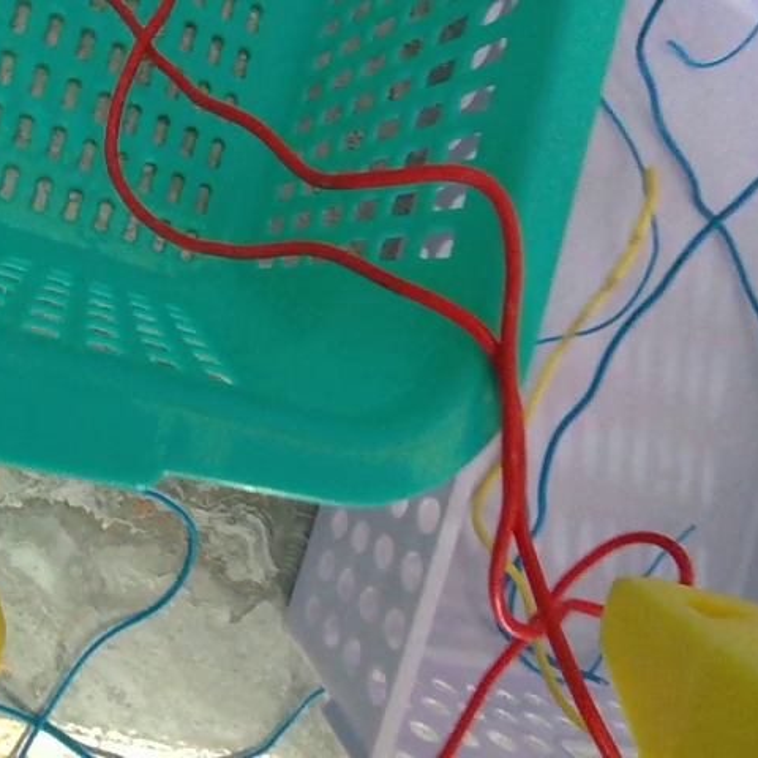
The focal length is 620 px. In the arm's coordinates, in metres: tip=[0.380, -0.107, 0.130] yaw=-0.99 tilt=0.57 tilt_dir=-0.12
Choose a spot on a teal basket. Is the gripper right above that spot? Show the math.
Teal basket: pixel (95, 365)
Going straight down, the gripper lands at: (164, 482)
Gap right in the image ≈ -0.028 m
Gap up in the image ≈ 0.038 m
Image right, in the arm's axes = (cos(yaw), sin(yaw)) = (cos(-0.99), sin(-0.99)) = (0.549, -0.836)
Image up, in the arm's axes = (-sin(yaw), cos(yaw)) = (0.836, 0.549)
Move = gap right × image right + gap up × image up = -0.028 × (0.549, -0.836) + 0.038 × (0.836, 0.549) = (0.016, 0.044) m
Goal = tip + move = (0.380, -0.107) + (0.016, 0.044) = (0.396, -0.063) m
Distance to move = √(0.016² + 0.044²) = 0.047 m
Lined up (within 0.02 m)? 0.047 ≥ 0.02, so no
